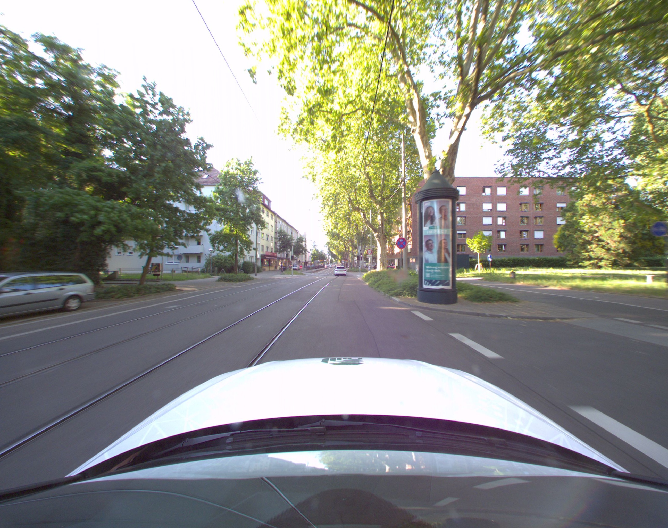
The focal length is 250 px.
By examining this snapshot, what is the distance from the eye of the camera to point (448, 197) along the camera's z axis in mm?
9619

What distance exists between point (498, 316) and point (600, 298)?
610 centimetres

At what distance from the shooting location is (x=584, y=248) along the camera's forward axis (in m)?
34.7

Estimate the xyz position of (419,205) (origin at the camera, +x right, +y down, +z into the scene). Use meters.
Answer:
(3.25, -2.29, 10.11)

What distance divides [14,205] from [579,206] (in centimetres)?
5744

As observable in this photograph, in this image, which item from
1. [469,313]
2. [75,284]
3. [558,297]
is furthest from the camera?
[558,297]

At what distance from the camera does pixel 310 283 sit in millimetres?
20871

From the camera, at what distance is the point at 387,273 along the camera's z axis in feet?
70.7

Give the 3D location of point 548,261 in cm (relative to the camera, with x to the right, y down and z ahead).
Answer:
(3912, -16, 4661)

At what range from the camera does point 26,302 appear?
8.05 metres

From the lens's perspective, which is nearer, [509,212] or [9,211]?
[9,211]

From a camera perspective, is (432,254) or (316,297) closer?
(432,254)

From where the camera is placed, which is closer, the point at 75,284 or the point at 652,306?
the point at 652,306

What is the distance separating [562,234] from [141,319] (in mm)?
52051

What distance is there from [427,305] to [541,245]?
203 feet

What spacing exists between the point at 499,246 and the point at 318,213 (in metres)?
44.5

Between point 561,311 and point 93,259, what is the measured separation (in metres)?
24.7

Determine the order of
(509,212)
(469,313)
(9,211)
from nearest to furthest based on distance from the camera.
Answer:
(469,313) < (9,211) < (509,212)

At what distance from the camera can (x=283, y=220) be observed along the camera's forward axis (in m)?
76.2

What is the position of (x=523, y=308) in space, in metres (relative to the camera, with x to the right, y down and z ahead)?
(6.10, 1.50, 8.24)

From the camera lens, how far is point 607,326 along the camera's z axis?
6167mm

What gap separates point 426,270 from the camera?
9790 mm

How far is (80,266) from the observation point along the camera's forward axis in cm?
1613
